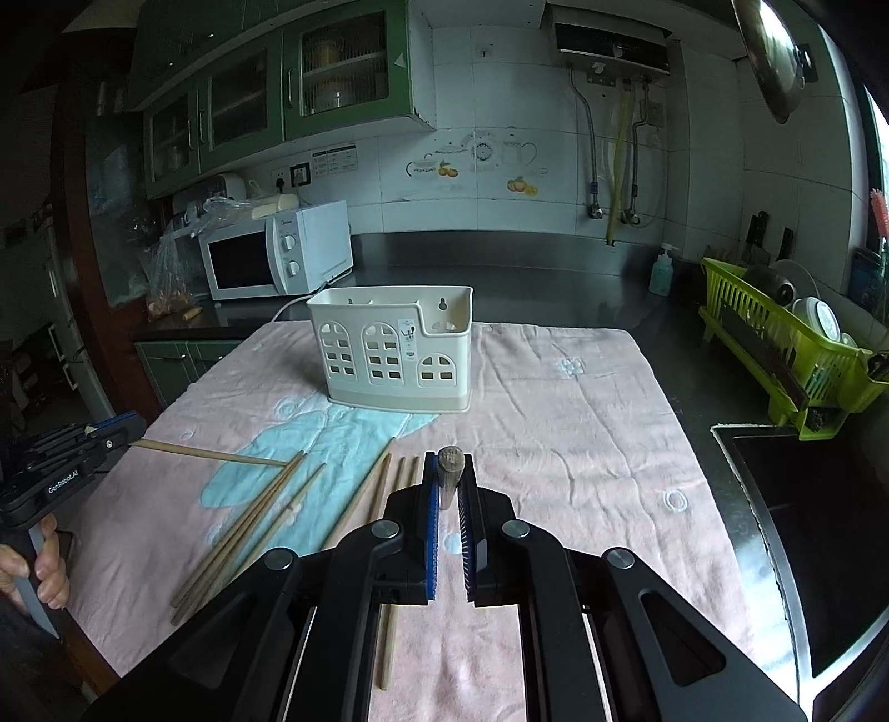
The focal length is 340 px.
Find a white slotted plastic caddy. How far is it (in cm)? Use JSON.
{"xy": [393, 347], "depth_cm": 38.7}
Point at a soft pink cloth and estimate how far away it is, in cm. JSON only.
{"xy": [572, 427], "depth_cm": 38.9}
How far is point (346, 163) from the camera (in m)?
0.993
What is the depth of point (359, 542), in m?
0.073
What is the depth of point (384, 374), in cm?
40.9
